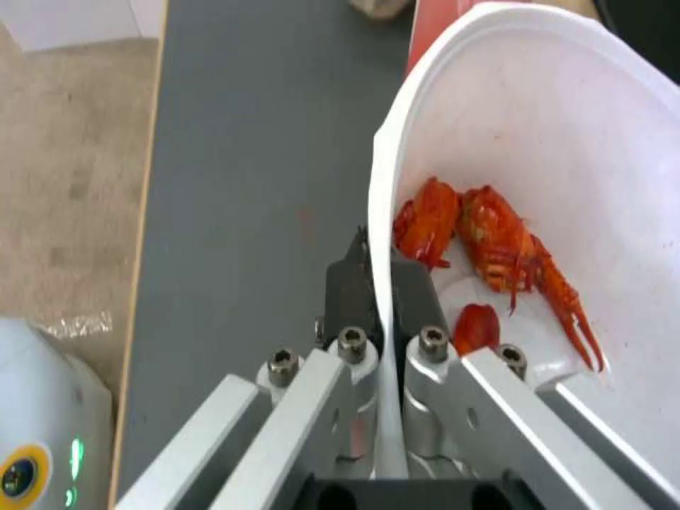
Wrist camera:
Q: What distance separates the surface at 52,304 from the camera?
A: 97.4 centimeters.
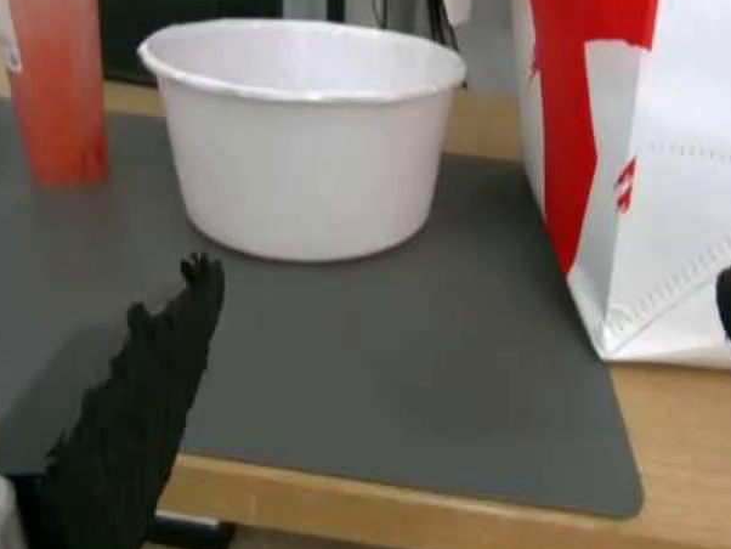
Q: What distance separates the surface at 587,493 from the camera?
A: 25.6 centimeters.
